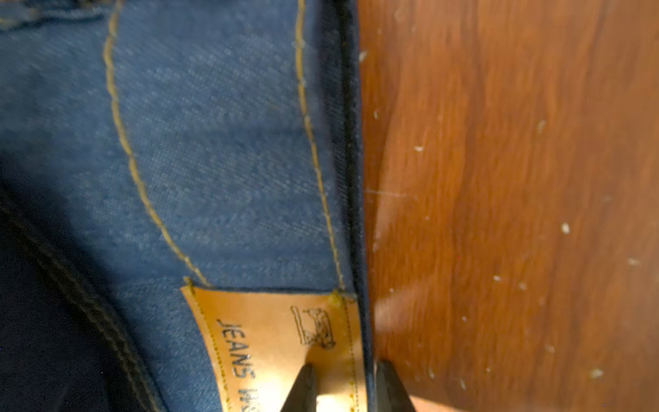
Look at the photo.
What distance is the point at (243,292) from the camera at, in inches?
3.5 in.
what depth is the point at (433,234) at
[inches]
2.7 in.
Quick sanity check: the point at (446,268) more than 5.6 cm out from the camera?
Yes.
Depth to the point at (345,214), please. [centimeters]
7.4 cm.
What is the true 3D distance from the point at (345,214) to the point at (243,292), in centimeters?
4.0 cm.
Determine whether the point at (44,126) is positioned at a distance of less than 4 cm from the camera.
No.
